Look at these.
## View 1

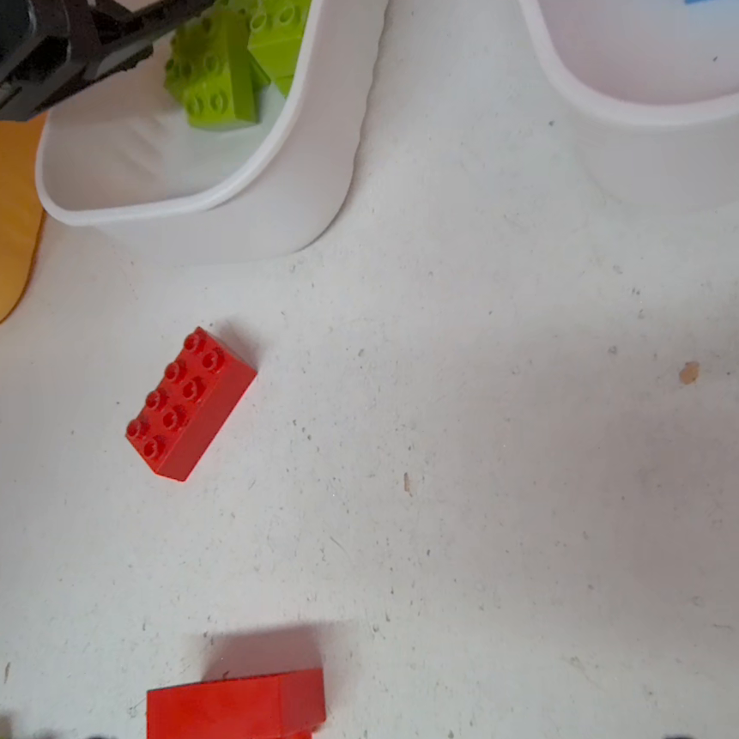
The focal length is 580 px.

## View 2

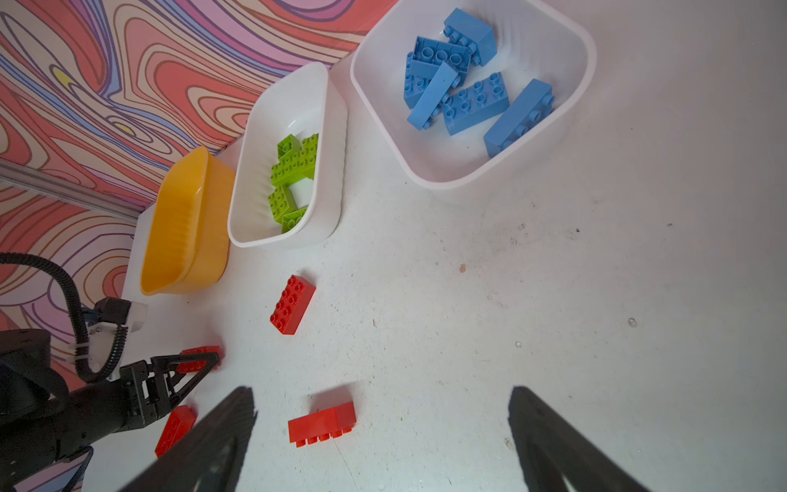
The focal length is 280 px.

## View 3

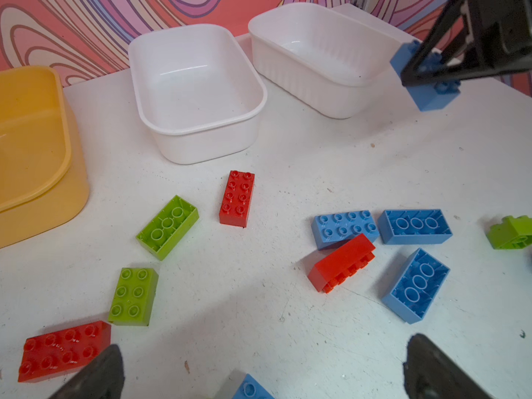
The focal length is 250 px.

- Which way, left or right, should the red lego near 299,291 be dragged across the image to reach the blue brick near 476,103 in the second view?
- Right.
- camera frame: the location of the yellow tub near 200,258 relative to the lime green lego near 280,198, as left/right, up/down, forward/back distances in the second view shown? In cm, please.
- Left: 12.9 centimetres, down: 8.4 centimetres, forward: 1.8 centimetres.
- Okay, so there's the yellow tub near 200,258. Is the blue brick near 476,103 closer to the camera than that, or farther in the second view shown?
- Closer.
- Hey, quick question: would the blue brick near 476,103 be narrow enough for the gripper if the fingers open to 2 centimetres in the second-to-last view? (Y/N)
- N.
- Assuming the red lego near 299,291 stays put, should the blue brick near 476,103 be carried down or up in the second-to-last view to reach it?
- Down.
